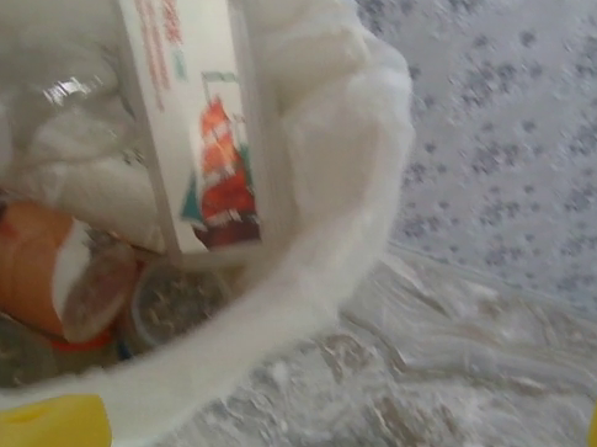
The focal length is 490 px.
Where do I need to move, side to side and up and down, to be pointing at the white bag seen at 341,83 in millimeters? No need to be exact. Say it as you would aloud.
Three millimetres left; forty-three millimetres up
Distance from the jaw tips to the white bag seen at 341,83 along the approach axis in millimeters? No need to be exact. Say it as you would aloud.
One hundred fifty millimetres
